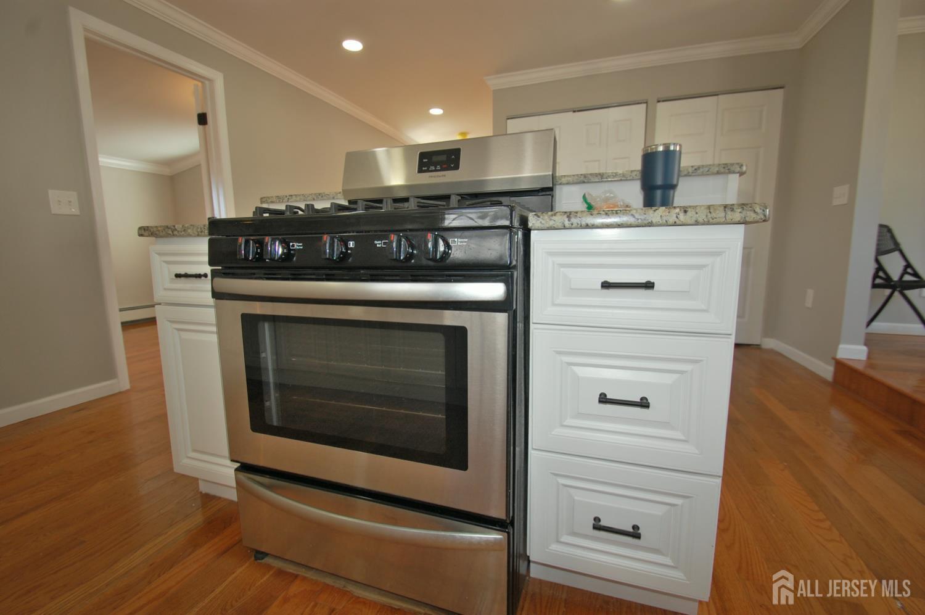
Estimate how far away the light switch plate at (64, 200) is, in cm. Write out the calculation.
Opposite edges: (49, 202), (78, 202)
Physical size: about 15.7 cm
Size in pixels = 78 - 49 = 29 px
Focal length: about 390 px
Depth = focal length * physical size / size in pixels = 390 * 15.7 / 29 = 211.1 cm
